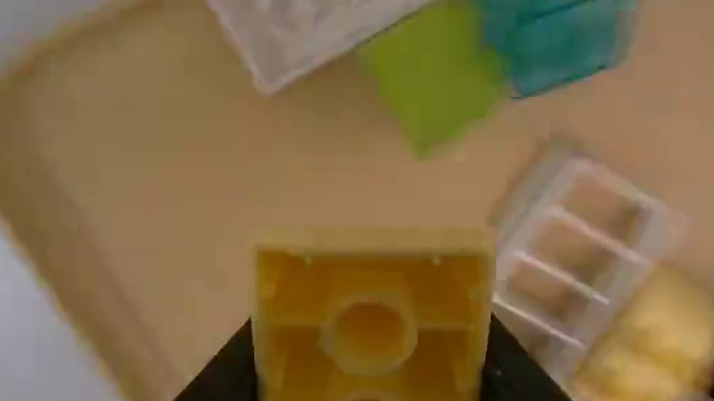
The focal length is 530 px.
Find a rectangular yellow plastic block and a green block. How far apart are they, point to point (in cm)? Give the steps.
Rectangular yellow plastic block: pixel (373, 318), depth: about 7.2 cm
Green block: pixel (434, 69), depth: about 13.6 cm
Gap in the image plane: about 4.6 cm
Depth gap = 13.6 - 7.2 = 6.4 cm
Distance = sqrt(gap in the image plane^2 + depth gap^2) = sqrt(4.6^2 + 6.4^2) = 7.9 cm
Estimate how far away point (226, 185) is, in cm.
16.5
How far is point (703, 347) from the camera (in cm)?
16.4
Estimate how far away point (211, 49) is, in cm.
15.7
